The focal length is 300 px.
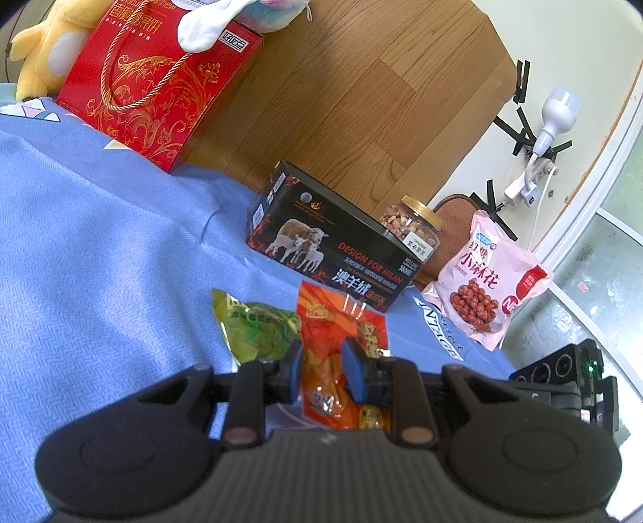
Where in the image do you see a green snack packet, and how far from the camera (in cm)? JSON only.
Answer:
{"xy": [257, 326], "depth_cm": 17.8}

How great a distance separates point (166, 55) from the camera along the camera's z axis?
0.223 meters

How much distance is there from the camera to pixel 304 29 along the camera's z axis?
334 millimetres

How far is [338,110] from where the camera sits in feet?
1.380

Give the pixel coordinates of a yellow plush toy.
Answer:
(44, 48)

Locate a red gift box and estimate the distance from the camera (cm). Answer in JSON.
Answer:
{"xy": [153, 89], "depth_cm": 24.0}

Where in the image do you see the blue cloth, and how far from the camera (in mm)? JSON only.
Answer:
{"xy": [101, 241], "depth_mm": 150}

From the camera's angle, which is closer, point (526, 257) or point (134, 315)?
point (134, 315)

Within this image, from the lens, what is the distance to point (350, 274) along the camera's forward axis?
0.336 metres

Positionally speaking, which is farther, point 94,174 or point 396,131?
point 396,131

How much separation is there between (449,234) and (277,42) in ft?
1.580

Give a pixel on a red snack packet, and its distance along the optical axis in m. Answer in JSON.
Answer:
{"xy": [342, 318], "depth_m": 0.175}

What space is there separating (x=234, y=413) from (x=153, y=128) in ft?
1.088

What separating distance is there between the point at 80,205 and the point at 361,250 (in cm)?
27.3

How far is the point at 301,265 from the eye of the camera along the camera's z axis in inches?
12.41

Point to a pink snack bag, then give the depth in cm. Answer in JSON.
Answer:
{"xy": [486, 282], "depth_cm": 54.6}

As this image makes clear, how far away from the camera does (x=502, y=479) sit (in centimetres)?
4.0

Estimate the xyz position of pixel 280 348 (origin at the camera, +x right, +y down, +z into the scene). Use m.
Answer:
(-0.029, 0.043, 0.177)

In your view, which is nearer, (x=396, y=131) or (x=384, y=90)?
(x=384, y=90)

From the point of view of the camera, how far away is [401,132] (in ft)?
1.498

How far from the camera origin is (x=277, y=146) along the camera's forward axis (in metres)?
0.435

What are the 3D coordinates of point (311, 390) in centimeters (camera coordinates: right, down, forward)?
(-0.8, 5.5, 13.8)

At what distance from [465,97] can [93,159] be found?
562 mm
